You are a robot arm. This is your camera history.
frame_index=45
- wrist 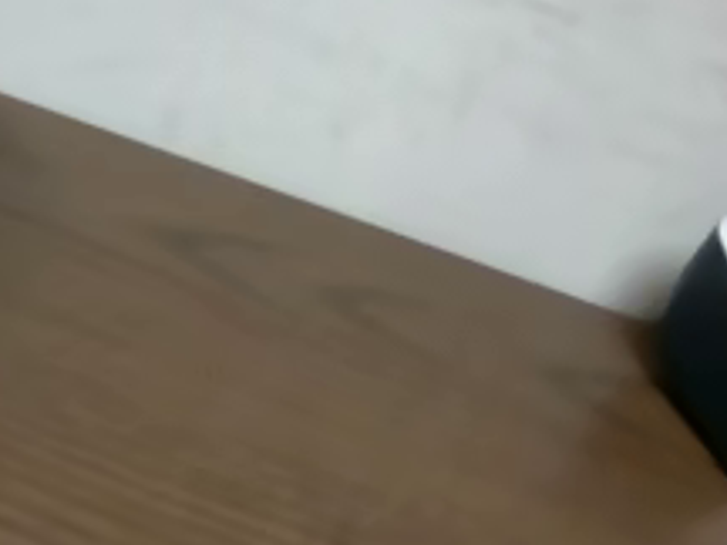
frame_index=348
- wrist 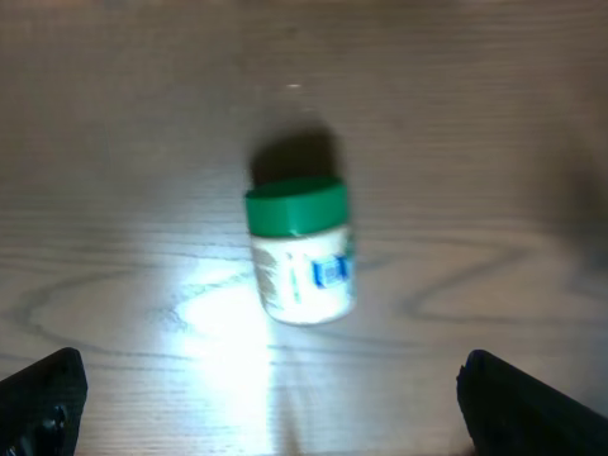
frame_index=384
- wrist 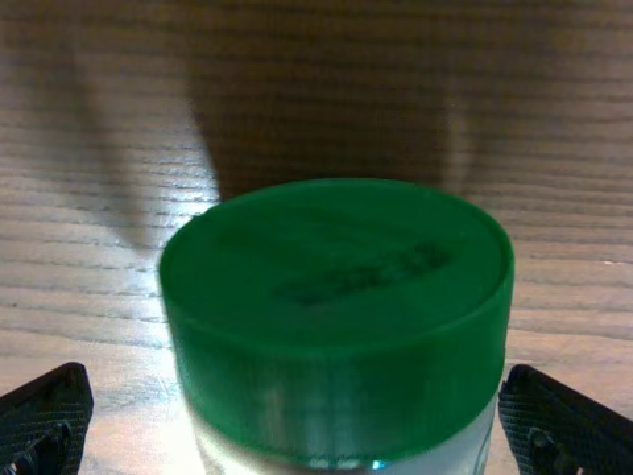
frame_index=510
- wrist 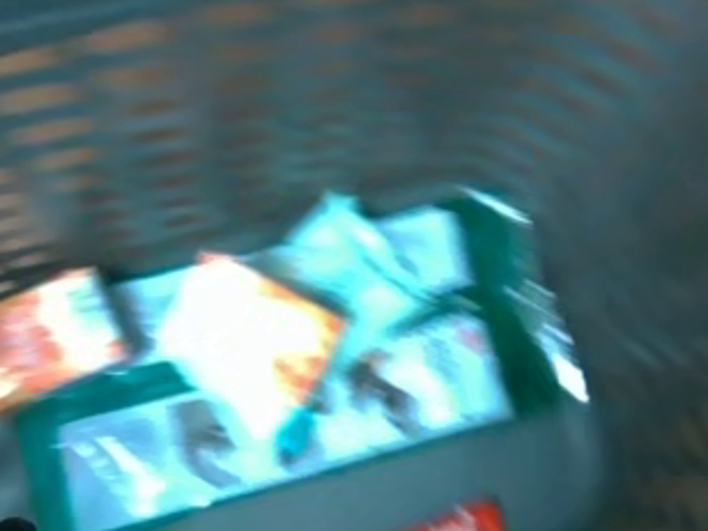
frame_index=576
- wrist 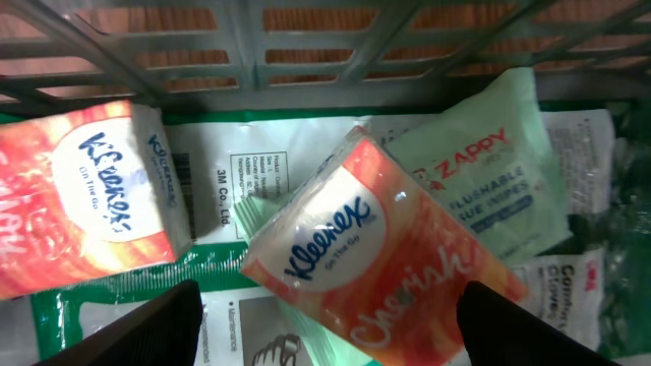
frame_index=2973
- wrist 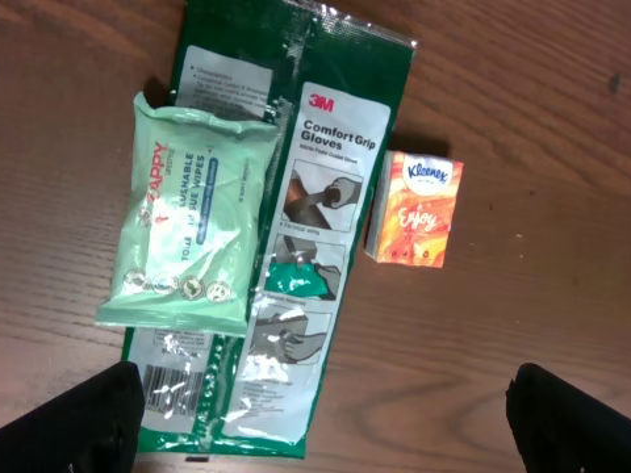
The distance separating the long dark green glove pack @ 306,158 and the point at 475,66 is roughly 14 cm.
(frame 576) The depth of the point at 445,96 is 14 cm.
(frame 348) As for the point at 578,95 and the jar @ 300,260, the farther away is the point at 578,95.
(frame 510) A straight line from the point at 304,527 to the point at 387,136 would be 22 cm long.
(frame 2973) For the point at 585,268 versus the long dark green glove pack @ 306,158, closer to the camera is the long dark green glove pack @ 306,158.
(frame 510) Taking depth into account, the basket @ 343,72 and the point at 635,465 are 26 cm apart.
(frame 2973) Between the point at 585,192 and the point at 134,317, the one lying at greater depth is the point at 585,192.
